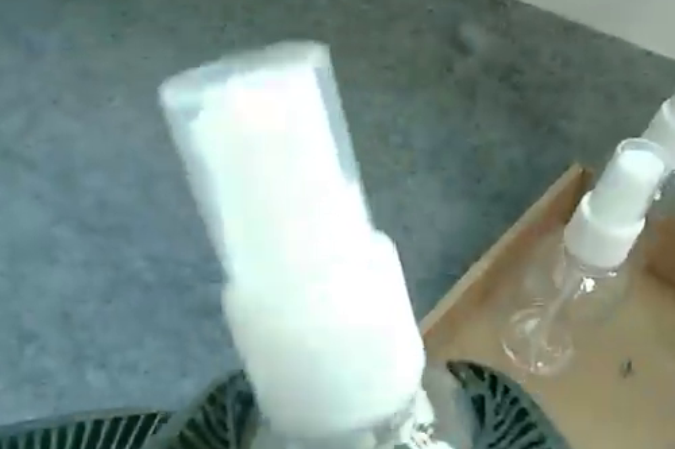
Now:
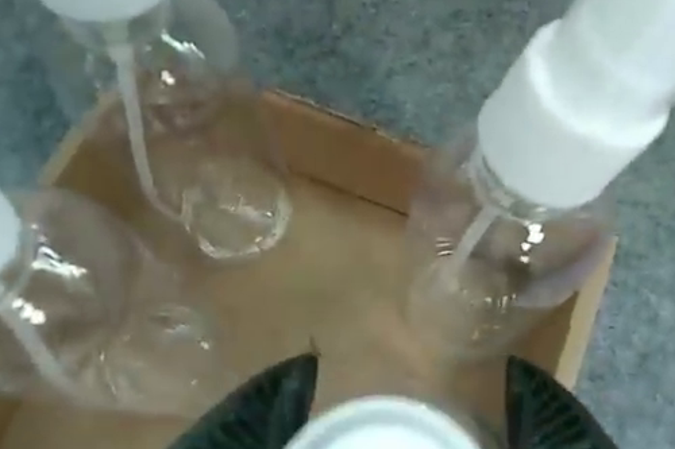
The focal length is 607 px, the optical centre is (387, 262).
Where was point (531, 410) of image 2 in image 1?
on the gripper
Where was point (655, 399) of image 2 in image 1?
out of view
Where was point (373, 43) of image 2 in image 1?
out of view
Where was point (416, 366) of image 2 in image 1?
out of view
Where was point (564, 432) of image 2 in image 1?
on the gripper
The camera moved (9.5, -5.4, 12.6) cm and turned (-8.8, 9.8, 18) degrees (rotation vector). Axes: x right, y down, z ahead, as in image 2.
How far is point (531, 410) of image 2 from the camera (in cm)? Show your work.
In image 1: it moves with the camera, so can't triangulate
Estimated depth: about 10.6 cm
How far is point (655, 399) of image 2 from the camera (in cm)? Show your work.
In image 1: out of view, so can't triangulate
Estimated depth: about 19.3 cm
